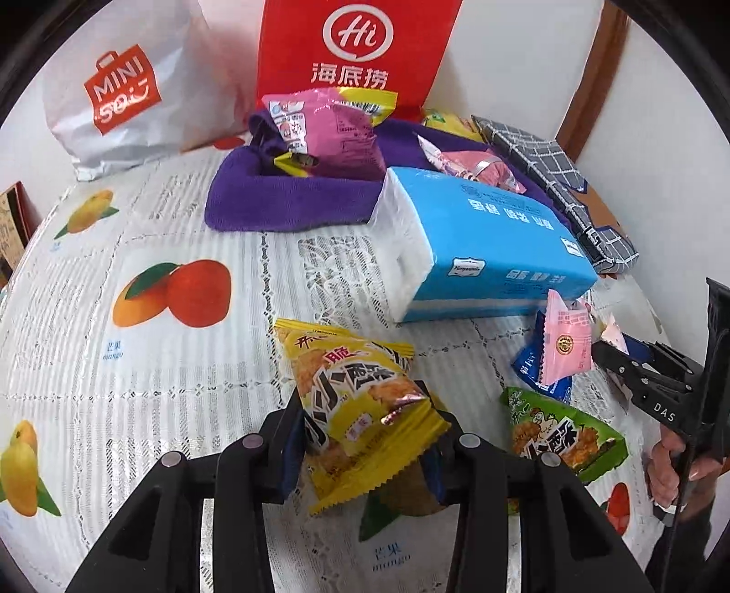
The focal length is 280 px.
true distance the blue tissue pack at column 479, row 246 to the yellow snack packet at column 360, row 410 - 9.7 cm.
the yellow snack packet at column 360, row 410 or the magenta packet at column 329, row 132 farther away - The magenta packet.
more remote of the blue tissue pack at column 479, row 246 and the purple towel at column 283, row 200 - The purple towel.
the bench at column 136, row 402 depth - 10.2 cm.
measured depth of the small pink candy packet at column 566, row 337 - 12.8 cm.
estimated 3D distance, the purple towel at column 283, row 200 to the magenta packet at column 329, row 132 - 6.2 cm.
